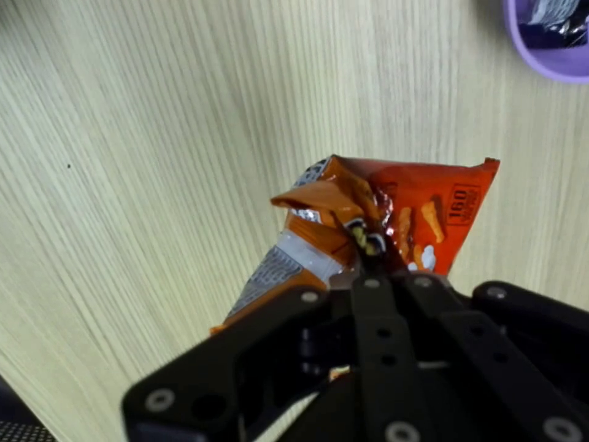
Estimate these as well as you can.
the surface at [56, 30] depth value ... 9.9 inches.
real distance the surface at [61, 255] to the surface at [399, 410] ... 12.7 inches.
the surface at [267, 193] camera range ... 12.8 inches.
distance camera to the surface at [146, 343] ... 15.5 inches.
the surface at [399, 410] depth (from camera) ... 2.9 inches.
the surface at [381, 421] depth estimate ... 2.8 inches.
